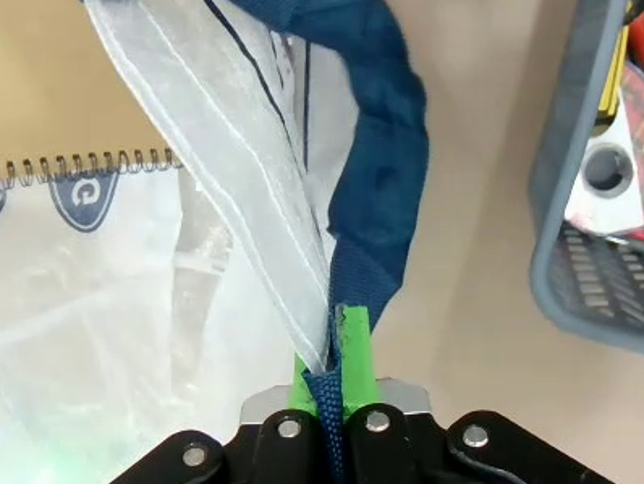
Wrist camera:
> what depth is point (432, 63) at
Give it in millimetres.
314 mm from the camera.
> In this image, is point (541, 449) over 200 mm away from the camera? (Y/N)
N
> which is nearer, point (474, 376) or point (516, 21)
It's point (516, 21).
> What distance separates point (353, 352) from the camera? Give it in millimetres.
Maybe 128 mm.
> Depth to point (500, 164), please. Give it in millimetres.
Point (500, 164) sits about 320 mm away.
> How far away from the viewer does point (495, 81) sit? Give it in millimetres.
That's 309 mm.
